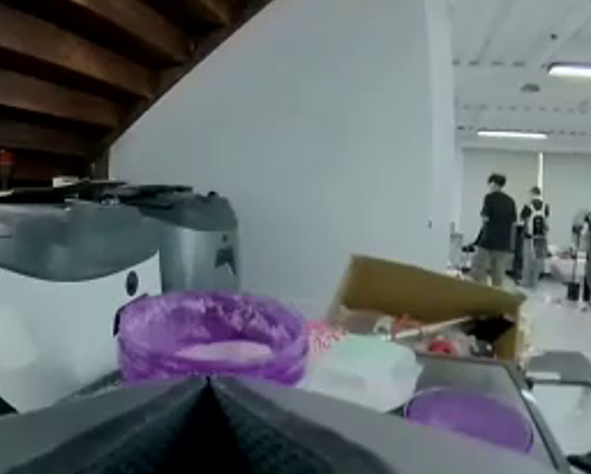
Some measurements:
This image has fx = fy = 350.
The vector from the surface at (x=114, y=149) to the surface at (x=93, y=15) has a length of 0.92 meters.
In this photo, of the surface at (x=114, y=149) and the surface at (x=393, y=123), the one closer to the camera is the surface at (x=393, y=123).
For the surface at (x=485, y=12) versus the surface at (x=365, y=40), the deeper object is the surface at (x=485, y=12).
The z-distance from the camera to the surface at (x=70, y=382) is 0.51 meters.
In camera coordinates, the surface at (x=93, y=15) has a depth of 1.00 meters.
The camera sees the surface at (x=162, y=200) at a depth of 1.20 meters.
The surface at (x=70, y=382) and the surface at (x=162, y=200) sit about 0.80 meters from each other.
